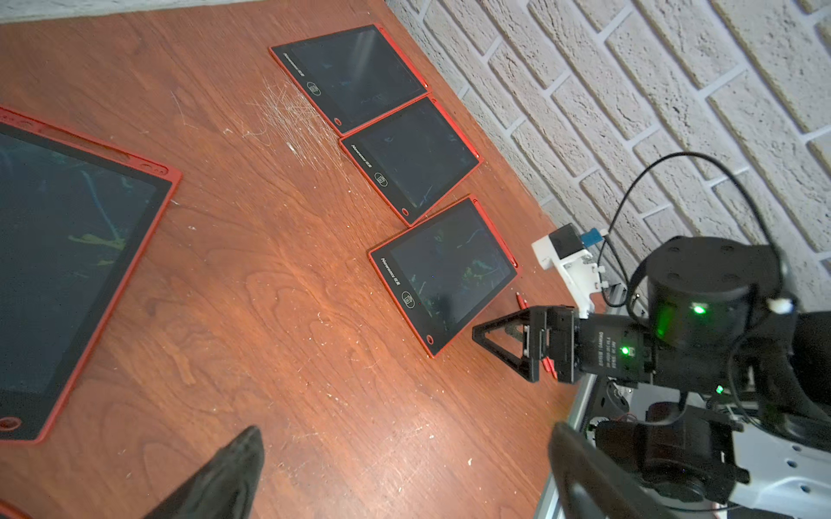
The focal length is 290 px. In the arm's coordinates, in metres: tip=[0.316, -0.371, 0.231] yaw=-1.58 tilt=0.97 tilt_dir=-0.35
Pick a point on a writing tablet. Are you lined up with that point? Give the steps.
Writing tablet: at (413, 155)
Spot straight below the gripper: (310, 415)
Error right in the picture ≈ 0.105 m
Error up in the picture ≈ 0.326 m
Picture right, in the arm's axes = (cos(yaw), sin(yaw)) = (cos(-1.58), sin(-1.58)) = (-0.009, -1.000)
Picture up, in the arm's axes = (-sin(yaw), cos(yaw)) = (1.000, -0.009)
Move = error right × picture right + error up × picture up = 0.105 × (-0.009, -1.000) + 0.326 × (1.000, -0.009) = (0.325, -0.108) m
Target = tip + move = (0.316, -0.371) + (0.325, -0.108) = (0.641, -0.479) m
Length of the move = √(0.325² + (-0.108)²) = 0.342 m
Lined up (within 0.02 m)? 0.342 ≥ 0.02, so no
